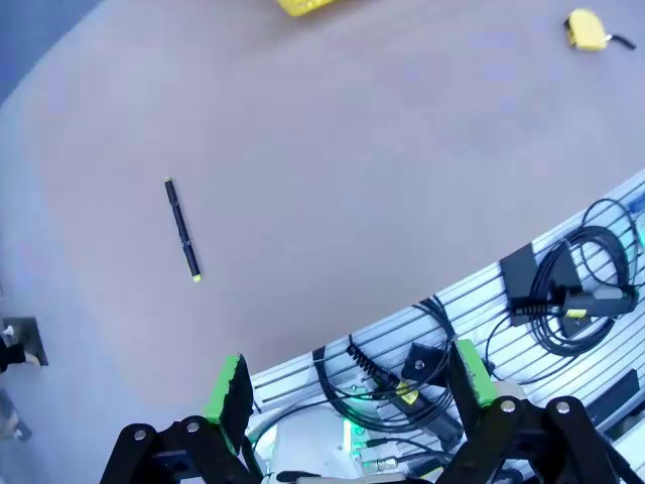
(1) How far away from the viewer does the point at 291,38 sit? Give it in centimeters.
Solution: approximately 39.5 centimeters
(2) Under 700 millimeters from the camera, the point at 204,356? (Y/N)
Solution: Y
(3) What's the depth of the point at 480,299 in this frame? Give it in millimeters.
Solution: approximately 544 millimeters
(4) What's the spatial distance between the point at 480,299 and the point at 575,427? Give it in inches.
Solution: approximately 20.0 inches
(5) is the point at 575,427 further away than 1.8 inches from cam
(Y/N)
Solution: Y
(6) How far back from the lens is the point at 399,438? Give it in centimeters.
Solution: approximately 53.7 centimeters
